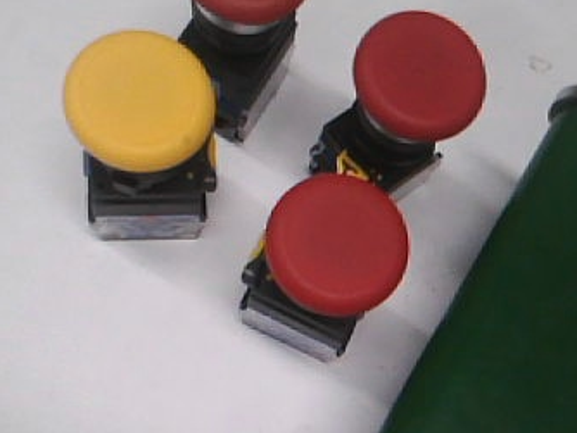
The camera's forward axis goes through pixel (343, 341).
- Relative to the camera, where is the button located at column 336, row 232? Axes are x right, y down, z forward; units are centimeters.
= [-0.2, -2.9, 22.2]
